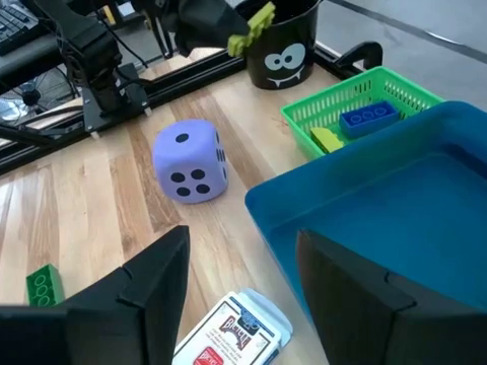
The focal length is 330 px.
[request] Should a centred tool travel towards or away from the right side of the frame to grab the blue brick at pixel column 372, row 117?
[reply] towards
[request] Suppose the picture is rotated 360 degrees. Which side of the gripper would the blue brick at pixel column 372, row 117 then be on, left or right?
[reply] right
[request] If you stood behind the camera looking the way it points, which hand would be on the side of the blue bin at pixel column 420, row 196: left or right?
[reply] right
